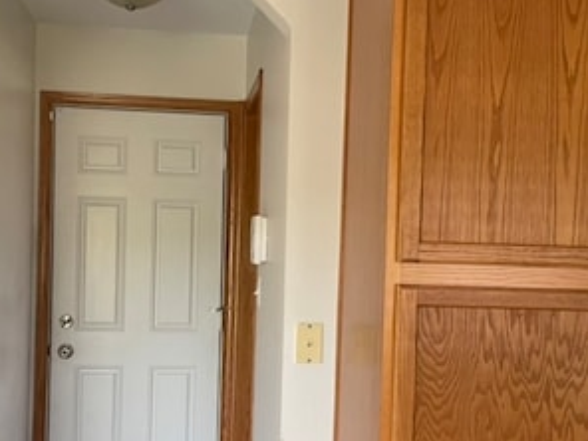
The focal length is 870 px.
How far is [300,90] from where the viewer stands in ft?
7.87

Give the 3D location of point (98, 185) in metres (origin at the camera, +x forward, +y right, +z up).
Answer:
(3.98, -0.88, 0.15)

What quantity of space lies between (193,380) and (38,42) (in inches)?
65.0

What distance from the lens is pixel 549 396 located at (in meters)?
1.82

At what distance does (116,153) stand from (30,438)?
1.33 meters

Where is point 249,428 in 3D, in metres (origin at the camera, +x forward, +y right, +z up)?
(3.86, -0.20, -0.93)

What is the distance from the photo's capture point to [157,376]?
3.99 meters

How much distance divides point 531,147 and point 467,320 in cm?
39

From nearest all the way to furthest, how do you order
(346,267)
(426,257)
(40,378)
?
(426,257), (346,267), (40,378)

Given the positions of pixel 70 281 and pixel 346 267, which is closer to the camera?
pixel 346 267

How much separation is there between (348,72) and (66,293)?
2.09 metres

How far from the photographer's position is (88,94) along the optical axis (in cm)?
392

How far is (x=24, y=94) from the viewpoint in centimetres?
367

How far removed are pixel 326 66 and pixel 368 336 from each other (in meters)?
0.81

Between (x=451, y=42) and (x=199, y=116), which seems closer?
(x=451, y=42)

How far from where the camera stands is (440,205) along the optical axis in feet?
5.95

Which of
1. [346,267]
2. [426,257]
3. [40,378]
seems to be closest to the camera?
[426,257]

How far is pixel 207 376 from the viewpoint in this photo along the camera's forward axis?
158 inches

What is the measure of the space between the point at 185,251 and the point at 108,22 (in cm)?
105

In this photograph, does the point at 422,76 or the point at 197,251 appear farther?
the point at 197,251

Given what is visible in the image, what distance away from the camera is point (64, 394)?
3939 millimetres

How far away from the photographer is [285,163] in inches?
96.1

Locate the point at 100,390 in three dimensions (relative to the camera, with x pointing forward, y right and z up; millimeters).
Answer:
(3963, -886, -778)
